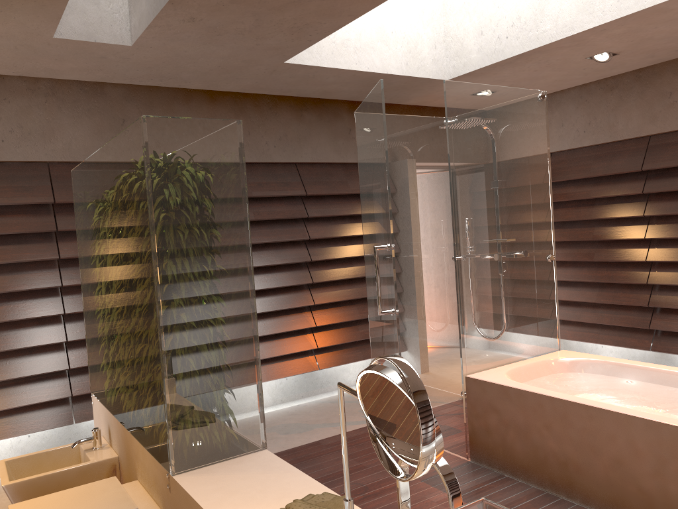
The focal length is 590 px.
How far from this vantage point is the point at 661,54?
14.0 feet

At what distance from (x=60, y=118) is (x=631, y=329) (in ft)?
16.0

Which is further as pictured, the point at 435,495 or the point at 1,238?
the point at 1,238

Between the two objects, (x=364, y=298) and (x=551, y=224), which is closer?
(x=551, y=224)

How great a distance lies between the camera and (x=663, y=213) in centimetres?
476

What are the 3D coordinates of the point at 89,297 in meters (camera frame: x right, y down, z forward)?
(-1.26, 0.22, 2.97)

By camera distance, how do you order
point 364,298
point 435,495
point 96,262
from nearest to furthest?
point 96,262, point 435,495, point 364,298

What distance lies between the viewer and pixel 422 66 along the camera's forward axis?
4.45 m

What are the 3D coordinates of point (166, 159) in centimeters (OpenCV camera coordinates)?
(-57, -32, 196)

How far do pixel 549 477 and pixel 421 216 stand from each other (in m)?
2.07

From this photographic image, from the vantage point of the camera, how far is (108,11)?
3224 mm

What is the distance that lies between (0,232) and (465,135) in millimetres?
2993

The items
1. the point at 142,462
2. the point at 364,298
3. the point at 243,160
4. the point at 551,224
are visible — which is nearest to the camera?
the point at 243,160

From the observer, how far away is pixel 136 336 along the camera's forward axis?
7.28 ft

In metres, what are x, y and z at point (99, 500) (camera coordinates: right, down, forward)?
(-0.87, 0.89, 2.14)

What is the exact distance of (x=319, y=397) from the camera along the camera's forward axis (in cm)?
518

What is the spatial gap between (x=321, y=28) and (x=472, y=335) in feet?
6.36

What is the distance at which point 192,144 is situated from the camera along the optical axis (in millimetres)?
2004

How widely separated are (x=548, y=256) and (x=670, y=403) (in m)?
1.19

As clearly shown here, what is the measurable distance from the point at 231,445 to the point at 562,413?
1.66m

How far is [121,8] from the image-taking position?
326cm

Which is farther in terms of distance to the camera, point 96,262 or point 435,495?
point 435,495

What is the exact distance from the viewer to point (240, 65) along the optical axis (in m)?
3.82
